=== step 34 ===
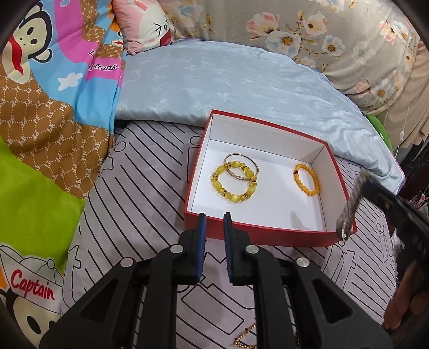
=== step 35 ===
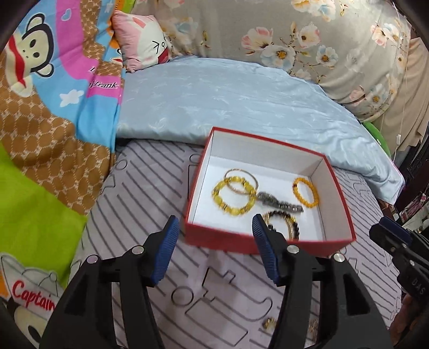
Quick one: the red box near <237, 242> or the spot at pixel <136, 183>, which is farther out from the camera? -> The spot at pixel <136, 183>
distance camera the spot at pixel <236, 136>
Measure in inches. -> 11.0 inches
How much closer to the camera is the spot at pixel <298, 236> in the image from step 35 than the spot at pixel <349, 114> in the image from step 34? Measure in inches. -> 13.1 inches
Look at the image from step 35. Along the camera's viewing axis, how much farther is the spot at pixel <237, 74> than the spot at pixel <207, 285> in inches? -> 21.0 inches
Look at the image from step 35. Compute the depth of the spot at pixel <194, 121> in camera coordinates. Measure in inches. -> 12.8 inches
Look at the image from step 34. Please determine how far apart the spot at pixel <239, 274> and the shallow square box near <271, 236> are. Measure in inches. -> 4.6 inches
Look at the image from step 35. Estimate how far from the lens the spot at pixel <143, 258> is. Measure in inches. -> 2.7 inches
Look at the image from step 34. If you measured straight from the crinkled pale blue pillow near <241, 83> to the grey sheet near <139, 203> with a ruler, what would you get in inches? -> 16.0 inches
